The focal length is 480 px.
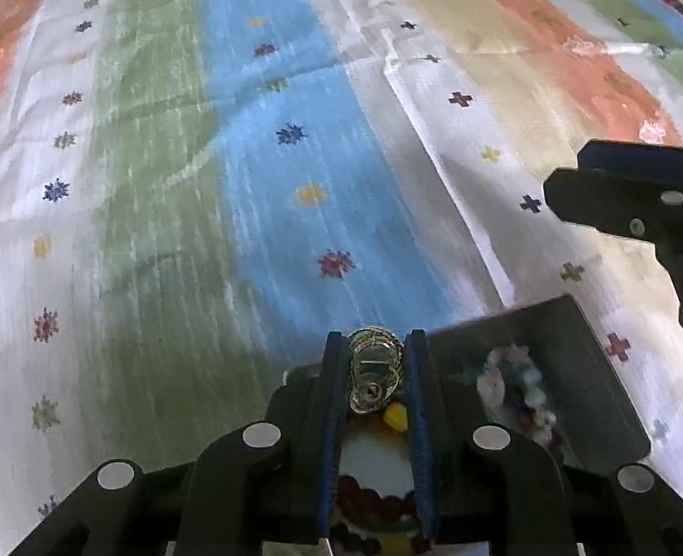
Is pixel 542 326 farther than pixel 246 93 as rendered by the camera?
No

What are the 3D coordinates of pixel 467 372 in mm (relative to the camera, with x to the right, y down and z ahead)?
(67, 52, 245)

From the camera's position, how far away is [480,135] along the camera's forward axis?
1.122 ft

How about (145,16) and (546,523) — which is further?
(145,16)

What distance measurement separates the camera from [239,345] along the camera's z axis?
0.843 ft

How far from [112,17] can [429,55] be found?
34.6 cm

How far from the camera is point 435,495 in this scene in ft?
0.231

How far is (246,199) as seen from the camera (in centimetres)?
31.2

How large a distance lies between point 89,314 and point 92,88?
0.766 feet

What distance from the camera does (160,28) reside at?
1.339 feet

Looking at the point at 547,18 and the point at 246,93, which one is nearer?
the point at 246,93

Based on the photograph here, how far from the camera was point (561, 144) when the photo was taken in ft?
1.135

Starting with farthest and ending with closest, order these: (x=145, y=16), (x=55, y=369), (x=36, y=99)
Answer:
(x=145, y=16) > (x=36, y=99) > (x=55, y=369)

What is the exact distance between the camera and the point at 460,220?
0.995ft

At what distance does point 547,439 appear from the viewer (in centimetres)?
21.9

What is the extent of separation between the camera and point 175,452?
0.222 metres

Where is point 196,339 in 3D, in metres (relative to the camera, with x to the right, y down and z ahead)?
(-0.081, 0.035, 0.256)

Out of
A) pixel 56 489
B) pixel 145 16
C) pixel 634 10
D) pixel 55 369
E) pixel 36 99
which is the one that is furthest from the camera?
pixel 634 10

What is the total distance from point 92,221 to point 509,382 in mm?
285

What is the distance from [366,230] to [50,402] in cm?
22.2

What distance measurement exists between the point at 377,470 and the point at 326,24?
389 mm

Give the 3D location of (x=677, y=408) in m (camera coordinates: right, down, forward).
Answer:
(0.200, 0.085, 0.227)

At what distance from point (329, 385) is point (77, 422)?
0.658ft
